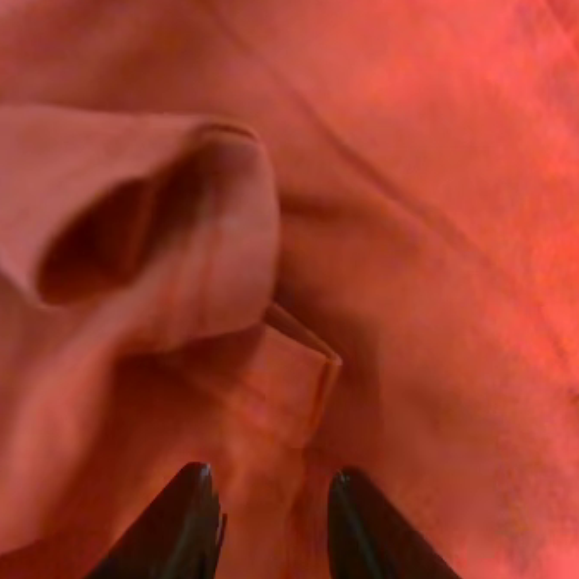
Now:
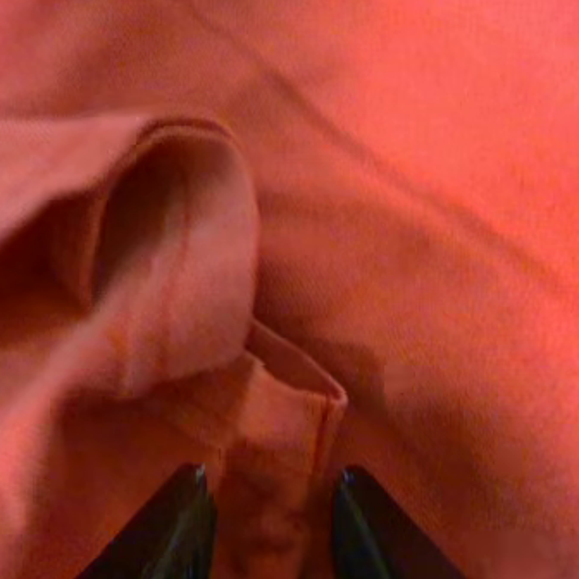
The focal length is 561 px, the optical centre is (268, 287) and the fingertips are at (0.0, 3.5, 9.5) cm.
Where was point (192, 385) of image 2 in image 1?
[210, 347]
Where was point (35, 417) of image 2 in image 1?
[84, 364]
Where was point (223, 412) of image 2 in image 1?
[234, 371]
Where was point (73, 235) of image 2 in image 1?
[125, 215]
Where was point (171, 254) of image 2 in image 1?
[206, 237]
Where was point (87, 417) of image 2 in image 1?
[126, 368]
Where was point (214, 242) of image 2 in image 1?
[243, 230]
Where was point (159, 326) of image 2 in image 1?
[197, 295]
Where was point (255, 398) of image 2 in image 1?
[264, 360]
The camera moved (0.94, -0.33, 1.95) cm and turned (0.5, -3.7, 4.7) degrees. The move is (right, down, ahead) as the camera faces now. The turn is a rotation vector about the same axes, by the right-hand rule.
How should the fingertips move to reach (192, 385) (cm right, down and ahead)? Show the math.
Same point in image 1: (210, 347)
Lens distortion: small
With the camera's turn undone = (210, 347) rotated by (-0.5, 3.7, -4.7) degrees = (252, 355)
Disparity in x = 252 - 192 = 60 px
Pixels from centre = 252 - 268 = -16 px
Depth = (focal length * move right - pixels from centre * move ahead) / disparity = (561 * 0.94 - (-16) * 1.95) / 60 = (527.34 - (-31.2)) / 60 = 558.54 / 60 = 9.3 cm
Right of the camera = (x - centre x) * depth / focal length = (192 - 268) * 9.3 / 561 = -1.3 cm
Down from the camera = (y - centre y) * depth / focal length = (385 - 287) * 9.3 / 561 = 1.6 cm
Offset = (right, down, depth) - fingertips = (-1.3, 1.6, 9.3) - (0.0, 3.5, 9.5) = (-1.3, -1.9, -0.2) cm
If I closed now, would that point be between the fingertips? maybe
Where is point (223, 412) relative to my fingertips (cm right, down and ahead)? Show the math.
Same point in image 1: (234, 371)
Lens distortion: small
With the camera's turn undone = (234, 371) rotated by (-0.5, 3.7, -4.7) degrees = (277, 377)
Disparity in x = 277 - 223 = 54 px
Pixels from centre = 277 - 268 = 9 px
Depth = (focal length * move right - pixels from centre * move ahead) / disparity = (561 * 0.94 - 9 * 1.95) / 54 = (527.34 - 17.55) / 54 = 509.79 / 54 = 9.4 cm
Right of the camera = (x - centre x) * depth / focal length = (223 - 268) * 9.4 / 561 = -0.8 cm
Down from the camera = (y - centre y) * depth / focal length = (412 - 287) * 9.4 / 561 = 2.1 cm
Offset = (right, down, depth) - fingertips = (-0.8, 2.1, 9.4) - (0.0, 3.5, 9.5) = (-0.8, -1.4, -0.1) cm
If I closed now, would that point be between the fingertips? maybe
